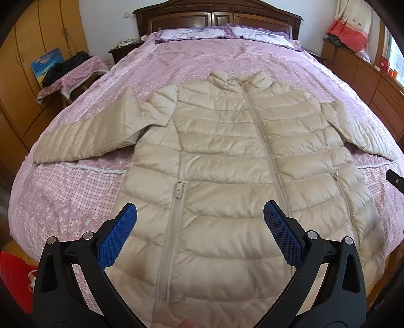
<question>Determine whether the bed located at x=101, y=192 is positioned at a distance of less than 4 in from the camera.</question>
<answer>nope</answer>
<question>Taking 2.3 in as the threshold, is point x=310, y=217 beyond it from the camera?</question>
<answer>yep</answer>
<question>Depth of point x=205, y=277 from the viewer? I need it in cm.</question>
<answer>I'd say 11.7 cm.</answer>
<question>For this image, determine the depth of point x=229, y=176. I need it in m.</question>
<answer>0.193 m from the camera.</answer>
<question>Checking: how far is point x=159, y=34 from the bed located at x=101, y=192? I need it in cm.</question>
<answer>Close to 160.4 cm.</answer>
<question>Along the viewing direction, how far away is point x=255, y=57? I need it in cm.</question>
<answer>I'd say 60.0 cm.</answer>
